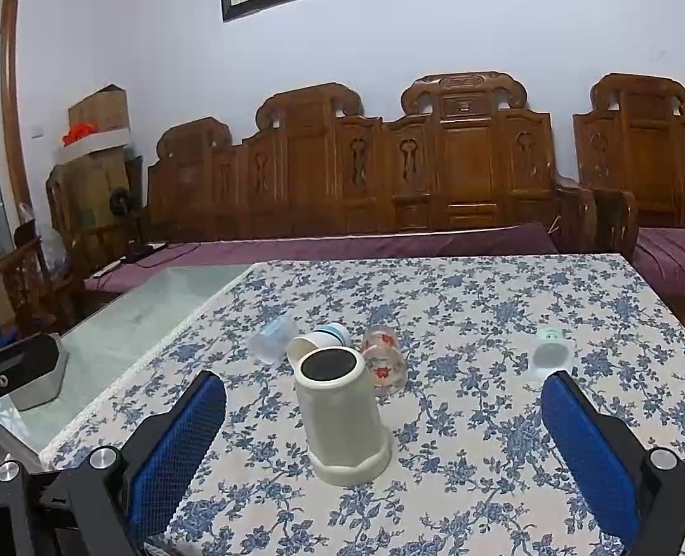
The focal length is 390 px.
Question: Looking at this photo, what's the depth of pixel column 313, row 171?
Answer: around 5.6 feet

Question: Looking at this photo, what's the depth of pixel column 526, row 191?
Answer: around 4.6 feet

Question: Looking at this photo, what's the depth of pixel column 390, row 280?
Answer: around 2.9 feet

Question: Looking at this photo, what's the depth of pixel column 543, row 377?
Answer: around 1.5 feet

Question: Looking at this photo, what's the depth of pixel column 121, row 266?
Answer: around 5.6 feet

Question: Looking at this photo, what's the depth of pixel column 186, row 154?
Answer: around 6.4 feet

